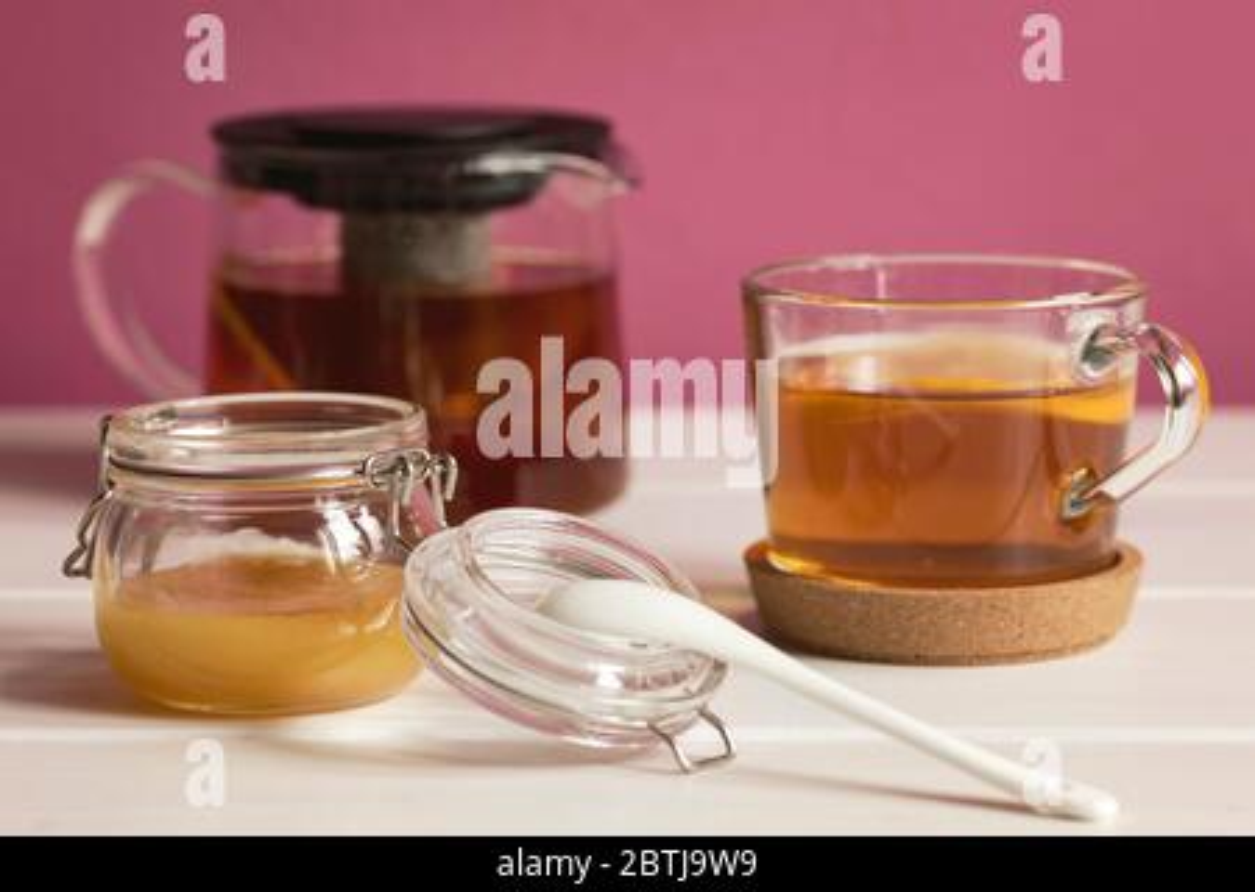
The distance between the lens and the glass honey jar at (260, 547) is 89.6 cm.
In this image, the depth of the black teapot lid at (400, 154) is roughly 107.4 cm.
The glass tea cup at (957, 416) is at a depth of 92.1 cm.
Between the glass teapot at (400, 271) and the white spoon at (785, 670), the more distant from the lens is the glass teapot.
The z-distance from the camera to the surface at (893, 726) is 84.6 cm.
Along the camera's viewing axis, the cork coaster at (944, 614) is 92.0 cm out.
